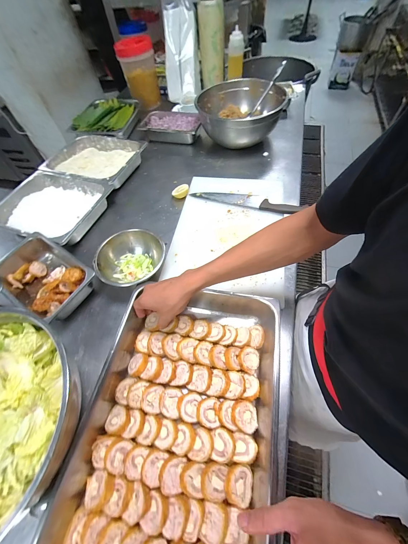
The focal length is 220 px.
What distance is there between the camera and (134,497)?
0.351 metres

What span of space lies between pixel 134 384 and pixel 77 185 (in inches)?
27.78

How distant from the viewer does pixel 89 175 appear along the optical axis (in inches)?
31.90

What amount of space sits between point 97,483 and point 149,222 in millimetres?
610

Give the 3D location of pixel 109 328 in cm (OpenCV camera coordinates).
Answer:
(-22.3, 13.3, 52.8)

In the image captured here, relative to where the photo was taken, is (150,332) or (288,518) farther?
(150,332)

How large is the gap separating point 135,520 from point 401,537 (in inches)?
13.39

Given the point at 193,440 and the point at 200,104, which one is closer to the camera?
the point at 193,440

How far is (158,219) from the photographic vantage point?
0.710 meters

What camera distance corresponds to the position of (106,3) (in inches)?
47.69

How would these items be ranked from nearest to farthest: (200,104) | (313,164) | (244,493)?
(244,493) → (200,104) → (313,164)

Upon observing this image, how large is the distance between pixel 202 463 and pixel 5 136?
2730mm

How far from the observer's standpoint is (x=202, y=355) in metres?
0.453

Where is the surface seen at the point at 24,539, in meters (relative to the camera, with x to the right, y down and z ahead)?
(-0.287, 0.427, 0.356)

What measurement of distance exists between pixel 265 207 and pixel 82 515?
762 millimetres

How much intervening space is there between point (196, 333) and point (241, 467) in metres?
0.236

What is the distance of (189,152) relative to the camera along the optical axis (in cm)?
92.8

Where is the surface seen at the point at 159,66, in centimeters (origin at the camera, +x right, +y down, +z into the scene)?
(-23.6, -107.8, 117.4)

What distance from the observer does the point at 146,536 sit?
0.335 meters

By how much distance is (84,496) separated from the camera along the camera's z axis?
0.380 meters

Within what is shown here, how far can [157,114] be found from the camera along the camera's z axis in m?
1.003

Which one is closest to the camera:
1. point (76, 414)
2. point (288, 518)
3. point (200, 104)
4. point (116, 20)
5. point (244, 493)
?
point (288, 518)

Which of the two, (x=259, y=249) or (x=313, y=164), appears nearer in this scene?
(x=259, y=249)
